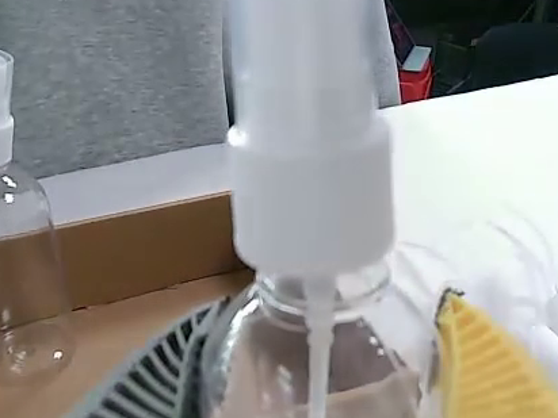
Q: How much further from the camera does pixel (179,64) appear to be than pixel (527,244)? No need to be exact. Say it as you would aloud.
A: Ten centimetres.
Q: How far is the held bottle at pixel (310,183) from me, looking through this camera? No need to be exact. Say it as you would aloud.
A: Eight centimetres.
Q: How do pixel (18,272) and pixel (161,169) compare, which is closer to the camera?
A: Pixel (18,272).
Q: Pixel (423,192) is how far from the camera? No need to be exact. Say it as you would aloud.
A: Forty-one centimetres.
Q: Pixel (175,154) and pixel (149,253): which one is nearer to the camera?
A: Pixel (149,253).
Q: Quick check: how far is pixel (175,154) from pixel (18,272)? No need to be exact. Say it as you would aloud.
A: Twenty-three centimetres.
